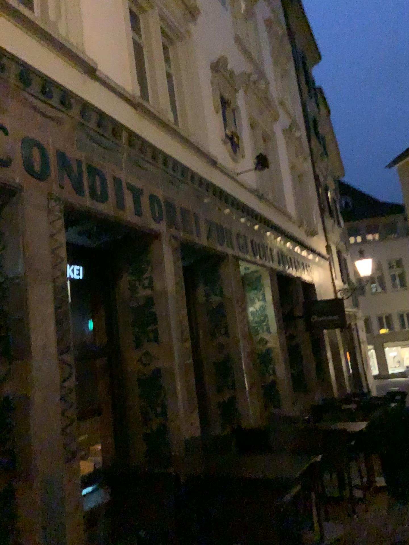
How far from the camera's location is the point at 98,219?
3914 mm

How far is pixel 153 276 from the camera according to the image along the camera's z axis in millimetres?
4574

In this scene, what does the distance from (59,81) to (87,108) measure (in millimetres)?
349

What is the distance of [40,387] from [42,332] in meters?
0.36

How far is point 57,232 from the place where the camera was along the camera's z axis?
3.35m

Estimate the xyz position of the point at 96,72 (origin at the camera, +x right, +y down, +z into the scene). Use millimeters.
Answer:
(-977, -1763, 4094)

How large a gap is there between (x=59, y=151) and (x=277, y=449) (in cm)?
330

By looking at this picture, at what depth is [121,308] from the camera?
465 cm

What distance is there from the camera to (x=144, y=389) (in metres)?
4.45

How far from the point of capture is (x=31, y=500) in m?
2.71

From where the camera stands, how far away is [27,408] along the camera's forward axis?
2869mm

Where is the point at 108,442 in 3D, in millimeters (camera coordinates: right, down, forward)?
(-967, 1796, 4598)

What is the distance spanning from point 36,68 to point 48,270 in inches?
61.9

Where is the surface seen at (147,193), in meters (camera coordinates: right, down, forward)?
(-0.57, -0.74, 4.55)

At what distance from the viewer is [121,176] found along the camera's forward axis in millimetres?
4238

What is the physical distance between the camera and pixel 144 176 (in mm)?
4574
